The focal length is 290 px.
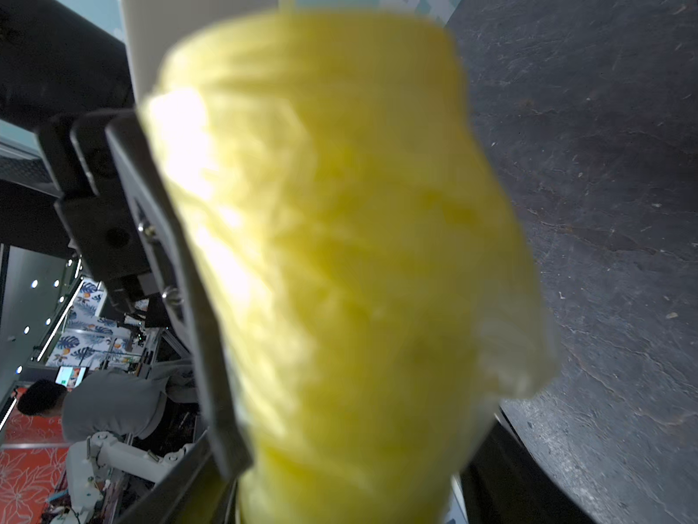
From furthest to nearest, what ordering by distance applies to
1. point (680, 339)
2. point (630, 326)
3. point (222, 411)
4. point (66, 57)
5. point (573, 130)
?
point (573, 130) → point (630, 326) → point (680, 339) → point (66, 57) → point (222, 411)

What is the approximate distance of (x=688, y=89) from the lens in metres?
0.253

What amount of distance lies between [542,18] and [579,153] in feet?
0.728

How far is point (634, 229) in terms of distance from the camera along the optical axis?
0.258 meters

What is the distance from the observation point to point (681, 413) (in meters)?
0.212

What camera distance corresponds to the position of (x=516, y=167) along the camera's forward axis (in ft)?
1.202

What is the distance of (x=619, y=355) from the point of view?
246 mm

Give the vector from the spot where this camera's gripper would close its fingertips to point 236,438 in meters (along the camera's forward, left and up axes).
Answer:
(-0.032, 0.026, 0.012)

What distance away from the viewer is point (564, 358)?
0.276m

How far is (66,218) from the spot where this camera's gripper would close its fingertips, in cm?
11.7

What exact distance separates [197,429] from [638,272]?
2741mm

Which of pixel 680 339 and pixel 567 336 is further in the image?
pixel 567 336

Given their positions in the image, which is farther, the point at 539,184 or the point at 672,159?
the point at 539,184

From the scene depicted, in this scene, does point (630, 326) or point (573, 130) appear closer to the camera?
point (630, 326)

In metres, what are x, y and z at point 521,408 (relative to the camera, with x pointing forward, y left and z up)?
(0.293, -0.172, -0.136)

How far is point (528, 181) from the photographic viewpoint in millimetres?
350

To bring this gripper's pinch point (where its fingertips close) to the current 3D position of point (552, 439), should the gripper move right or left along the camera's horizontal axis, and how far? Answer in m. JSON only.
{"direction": "right", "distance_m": 0.183}

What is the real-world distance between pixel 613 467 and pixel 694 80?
0.316 m

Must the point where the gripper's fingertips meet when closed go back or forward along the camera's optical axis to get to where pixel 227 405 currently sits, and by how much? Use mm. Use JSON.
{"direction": "back", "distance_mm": 32}

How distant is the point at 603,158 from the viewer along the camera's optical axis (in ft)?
0.961

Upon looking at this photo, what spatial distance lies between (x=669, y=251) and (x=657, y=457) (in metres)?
0.148

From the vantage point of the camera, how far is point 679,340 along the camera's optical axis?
8.72 inches

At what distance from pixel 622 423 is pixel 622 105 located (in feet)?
0.921

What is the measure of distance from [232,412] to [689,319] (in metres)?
0.323

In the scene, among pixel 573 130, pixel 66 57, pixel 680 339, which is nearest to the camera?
pixel 66 57

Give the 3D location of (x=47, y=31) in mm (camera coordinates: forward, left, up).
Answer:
(119, 124, 88)

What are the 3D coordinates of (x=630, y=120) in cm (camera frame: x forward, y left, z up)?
(28.2, -27.9, 13.0)
